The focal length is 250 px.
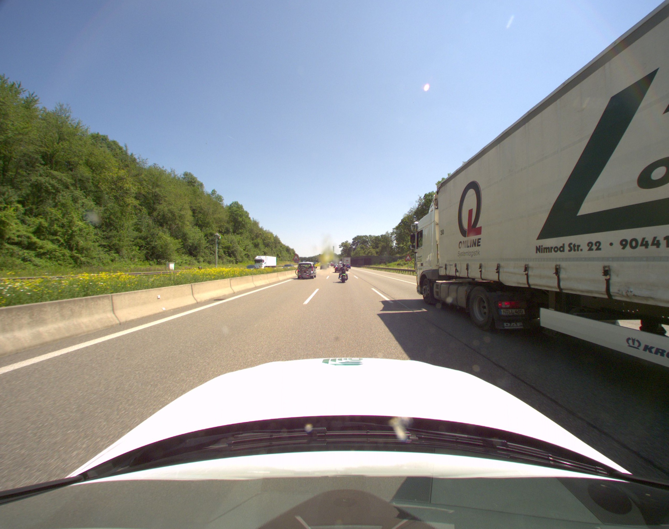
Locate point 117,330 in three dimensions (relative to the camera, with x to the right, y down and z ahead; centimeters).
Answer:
(-543, 163, 613)

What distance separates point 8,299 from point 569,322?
993 cm

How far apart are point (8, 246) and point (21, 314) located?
1422 inches

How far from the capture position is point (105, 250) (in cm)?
3317

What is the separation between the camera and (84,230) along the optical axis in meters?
31.5

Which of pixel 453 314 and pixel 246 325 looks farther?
pixel 453 314

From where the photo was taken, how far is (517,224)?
14.7ft

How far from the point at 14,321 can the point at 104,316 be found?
1704 millimetres

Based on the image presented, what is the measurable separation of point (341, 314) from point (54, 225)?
42.8 metres

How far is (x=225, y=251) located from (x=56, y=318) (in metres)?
77.2

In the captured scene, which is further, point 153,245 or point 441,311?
point 153,245

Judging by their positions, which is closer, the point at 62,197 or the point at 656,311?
the point at 656,311

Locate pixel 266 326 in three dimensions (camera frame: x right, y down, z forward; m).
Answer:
(-1.83, 1.57, 6.30)

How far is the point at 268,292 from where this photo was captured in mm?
14058

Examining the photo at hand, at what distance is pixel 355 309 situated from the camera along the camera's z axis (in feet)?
28.2

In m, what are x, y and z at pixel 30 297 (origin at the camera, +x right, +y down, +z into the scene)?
(-6.37, 0.71, 5.17)

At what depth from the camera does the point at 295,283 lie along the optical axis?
2056cm

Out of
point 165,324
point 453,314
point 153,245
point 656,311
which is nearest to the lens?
point 656,311

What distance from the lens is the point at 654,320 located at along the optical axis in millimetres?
2959

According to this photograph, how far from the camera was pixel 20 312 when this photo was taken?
4673 millimetres

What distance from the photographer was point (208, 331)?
593cm

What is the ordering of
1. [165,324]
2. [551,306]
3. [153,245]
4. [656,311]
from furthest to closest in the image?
[153,245], [165,324], [551,306], [656,311]

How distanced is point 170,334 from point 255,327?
71.2 inches
